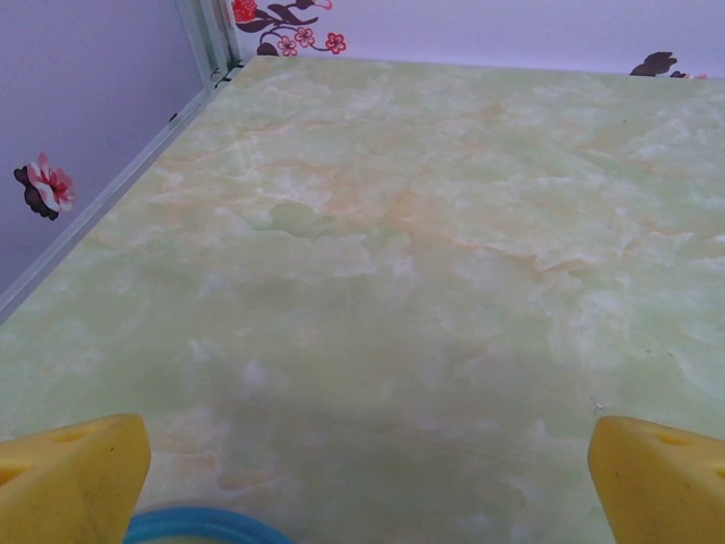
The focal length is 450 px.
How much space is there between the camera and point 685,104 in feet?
1.03

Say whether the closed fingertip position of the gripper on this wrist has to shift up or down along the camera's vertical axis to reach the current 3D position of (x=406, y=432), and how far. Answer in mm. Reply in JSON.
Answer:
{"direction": "down", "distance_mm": 31}

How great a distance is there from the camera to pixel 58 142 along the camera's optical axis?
0.31 metres

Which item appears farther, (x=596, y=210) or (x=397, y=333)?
(x=596, y=210)

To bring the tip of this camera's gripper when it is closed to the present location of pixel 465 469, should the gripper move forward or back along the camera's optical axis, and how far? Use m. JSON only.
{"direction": "forward", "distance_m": 0.062}

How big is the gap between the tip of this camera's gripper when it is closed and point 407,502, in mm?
76

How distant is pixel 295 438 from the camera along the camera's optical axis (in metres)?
0.17

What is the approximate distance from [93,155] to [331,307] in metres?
0.25

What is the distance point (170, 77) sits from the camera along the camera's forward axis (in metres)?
0.40

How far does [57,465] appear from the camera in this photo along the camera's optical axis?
0.227 feet

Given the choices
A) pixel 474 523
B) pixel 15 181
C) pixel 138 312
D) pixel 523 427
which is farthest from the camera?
pixel 15 181

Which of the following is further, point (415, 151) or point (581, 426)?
point (415, 151)

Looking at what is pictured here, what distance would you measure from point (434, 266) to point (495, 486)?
10.4 cm

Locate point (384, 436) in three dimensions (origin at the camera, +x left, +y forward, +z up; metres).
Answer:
(-0.008, 0.167, -0.062)

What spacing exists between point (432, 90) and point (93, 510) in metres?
0.34

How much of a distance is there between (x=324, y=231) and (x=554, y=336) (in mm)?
126

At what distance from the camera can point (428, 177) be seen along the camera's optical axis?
0.27 metres

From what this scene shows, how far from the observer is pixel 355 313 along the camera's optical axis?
0.676 feet

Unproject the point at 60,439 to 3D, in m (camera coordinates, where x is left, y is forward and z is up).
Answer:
(0.054, 0.078, -0.030)

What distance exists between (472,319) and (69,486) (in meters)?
0.16

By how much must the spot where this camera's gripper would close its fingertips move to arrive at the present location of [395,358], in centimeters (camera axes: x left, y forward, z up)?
(-1.3, 9.4, -0.7)

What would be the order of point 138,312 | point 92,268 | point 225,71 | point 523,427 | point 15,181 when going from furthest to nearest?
1. point 225,71
2. point 15,181
3. point 92,268
4. point 138,312
5. point 523,427

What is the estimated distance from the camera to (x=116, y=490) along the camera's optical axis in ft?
0.28

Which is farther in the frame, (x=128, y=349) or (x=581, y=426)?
(x=128, y=349)

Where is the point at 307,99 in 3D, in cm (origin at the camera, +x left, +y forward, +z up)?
(4.3, 34.8, 13.5)

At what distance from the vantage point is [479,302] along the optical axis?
206mm

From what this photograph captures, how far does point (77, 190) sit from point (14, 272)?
0.07 metres
